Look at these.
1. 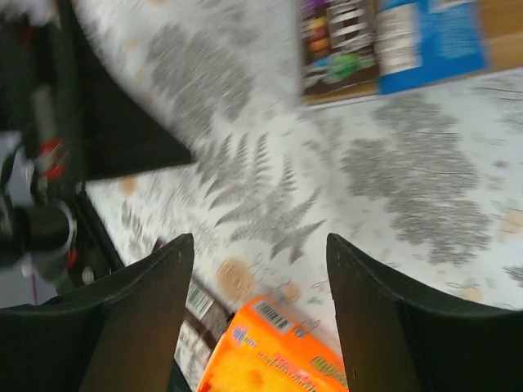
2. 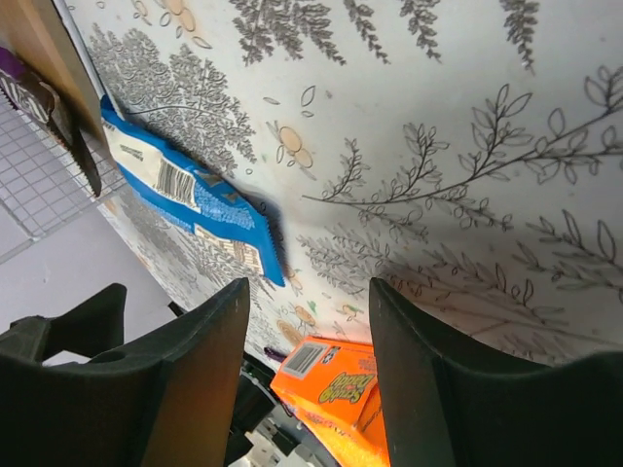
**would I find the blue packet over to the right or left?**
left

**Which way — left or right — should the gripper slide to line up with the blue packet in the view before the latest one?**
right

